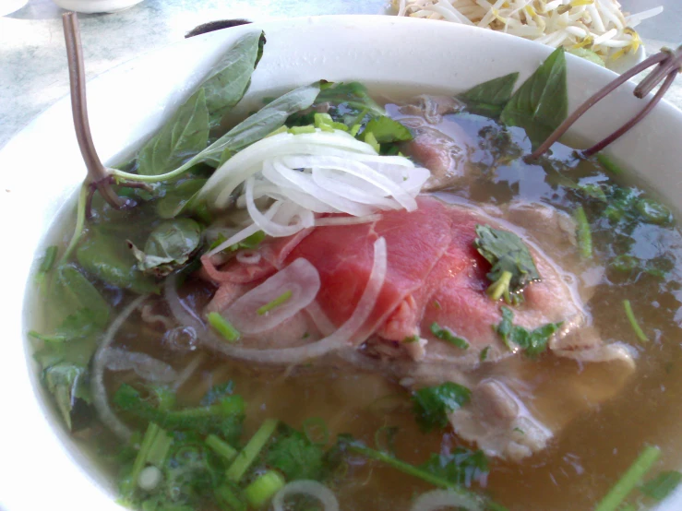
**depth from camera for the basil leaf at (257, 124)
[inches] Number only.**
9.1

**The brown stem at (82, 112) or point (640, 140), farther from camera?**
point (640, 140)

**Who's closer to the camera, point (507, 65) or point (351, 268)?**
point (351, 268)

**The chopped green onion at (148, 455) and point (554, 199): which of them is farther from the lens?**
point (554, 199)

